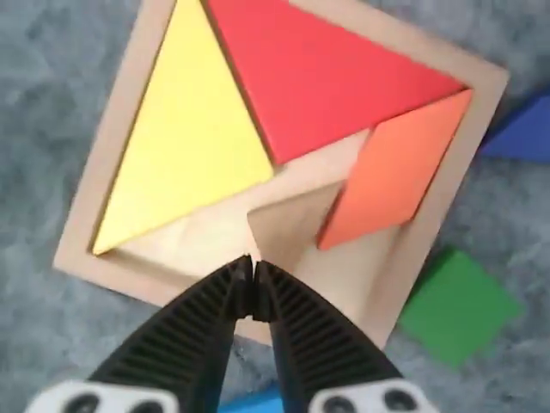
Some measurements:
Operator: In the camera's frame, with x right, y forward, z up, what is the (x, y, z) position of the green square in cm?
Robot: 7.0, 14.5, -3.9
